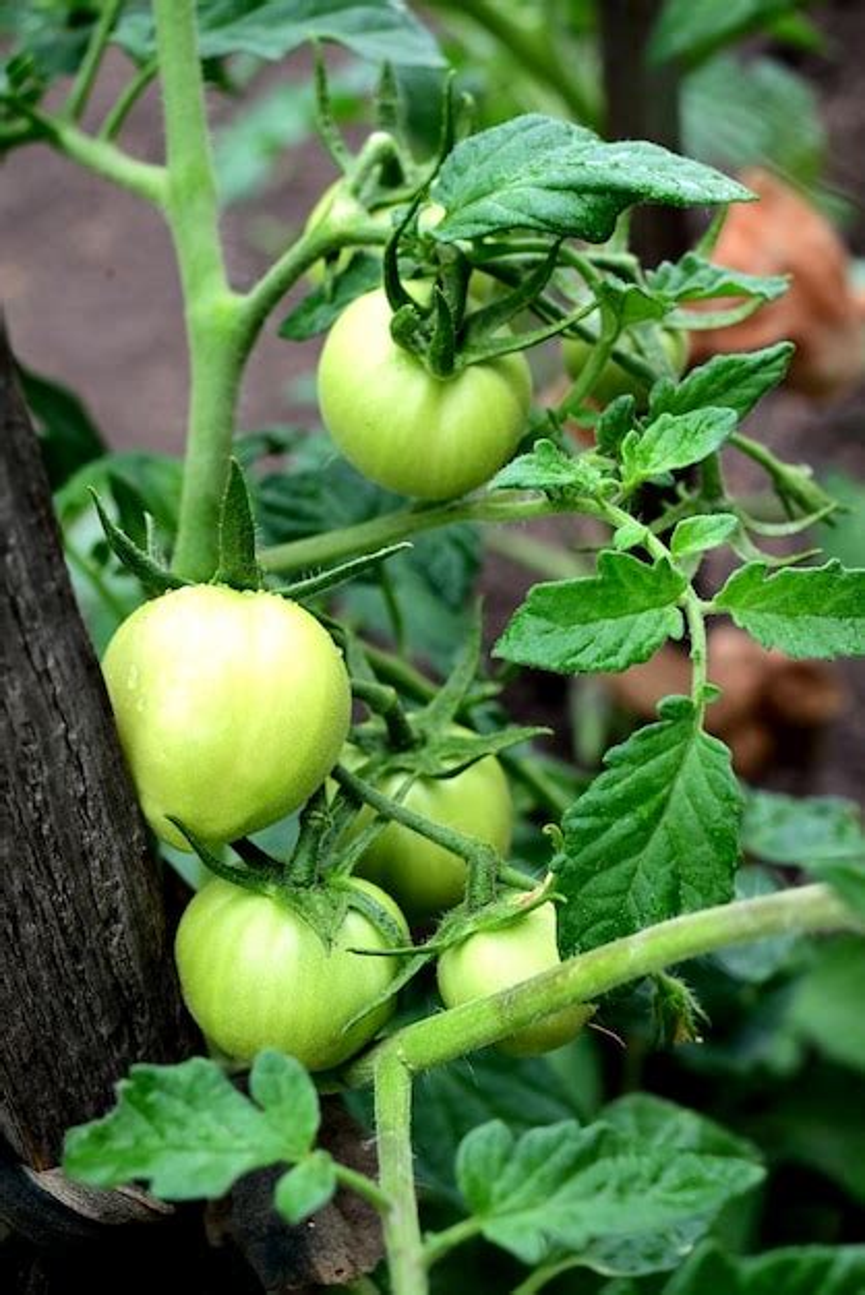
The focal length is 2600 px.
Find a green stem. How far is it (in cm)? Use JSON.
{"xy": [605, 973], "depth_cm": 53.1}
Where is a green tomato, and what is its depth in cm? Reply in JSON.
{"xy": [226, 708], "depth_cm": 54.9}
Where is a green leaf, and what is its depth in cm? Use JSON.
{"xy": [561, 181], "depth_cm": 56.6}
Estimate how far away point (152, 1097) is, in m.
0.506
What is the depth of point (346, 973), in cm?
57.2
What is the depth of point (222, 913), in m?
0.577
